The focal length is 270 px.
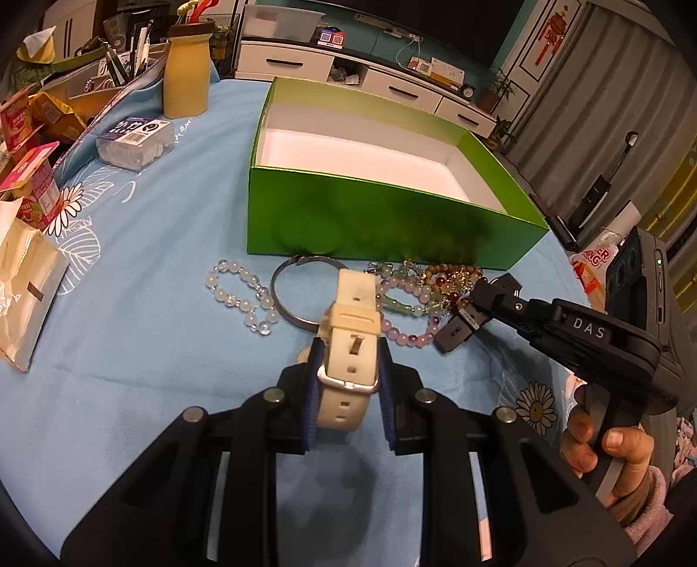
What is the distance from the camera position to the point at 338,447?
0.126 m

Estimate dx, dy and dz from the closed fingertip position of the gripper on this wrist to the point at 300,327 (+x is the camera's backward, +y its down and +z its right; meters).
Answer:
(-0.030, -0.004, -0.029)

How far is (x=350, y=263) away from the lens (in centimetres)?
20.3

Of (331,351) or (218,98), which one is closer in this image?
(331,351)

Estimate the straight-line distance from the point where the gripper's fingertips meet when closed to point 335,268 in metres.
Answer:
0.077

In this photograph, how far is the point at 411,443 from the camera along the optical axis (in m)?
0.064

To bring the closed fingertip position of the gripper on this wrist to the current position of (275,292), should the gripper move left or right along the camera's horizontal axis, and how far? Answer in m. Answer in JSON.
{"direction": "left", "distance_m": 0.047}

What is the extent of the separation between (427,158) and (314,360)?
0.358 meters

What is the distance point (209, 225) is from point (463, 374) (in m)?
0.220

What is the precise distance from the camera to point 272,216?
0.155 m

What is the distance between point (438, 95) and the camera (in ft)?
5.083

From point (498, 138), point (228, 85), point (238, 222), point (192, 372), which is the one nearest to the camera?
point (192, 372)

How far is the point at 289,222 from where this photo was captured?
0.162 metres

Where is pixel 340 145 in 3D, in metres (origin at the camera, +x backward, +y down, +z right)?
(-0.305, -0.163, -0.010)

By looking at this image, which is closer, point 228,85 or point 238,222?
point 238,222

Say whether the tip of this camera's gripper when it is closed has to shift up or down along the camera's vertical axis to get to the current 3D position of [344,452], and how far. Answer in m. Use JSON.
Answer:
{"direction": "down", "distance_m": 0.062}

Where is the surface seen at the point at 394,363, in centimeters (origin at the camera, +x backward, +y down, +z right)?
(-9.6, 3.3, 1.7)

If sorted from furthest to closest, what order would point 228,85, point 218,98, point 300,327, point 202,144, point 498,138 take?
point 498,138
point 228,85
point 218,98
point 202,144
point 300,327

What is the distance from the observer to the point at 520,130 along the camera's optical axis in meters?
1.996

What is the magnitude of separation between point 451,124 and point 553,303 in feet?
0.974

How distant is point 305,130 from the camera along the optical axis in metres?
0.297

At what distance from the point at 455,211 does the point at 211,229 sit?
0.179 m

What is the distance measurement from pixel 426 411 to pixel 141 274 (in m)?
0.182

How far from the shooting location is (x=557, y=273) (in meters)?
0.323

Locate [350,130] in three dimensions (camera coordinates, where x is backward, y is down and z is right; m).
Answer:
(-0.308, -0.187, 0.003)

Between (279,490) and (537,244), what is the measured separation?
17.61 inches

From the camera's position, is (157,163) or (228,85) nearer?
(157,163)
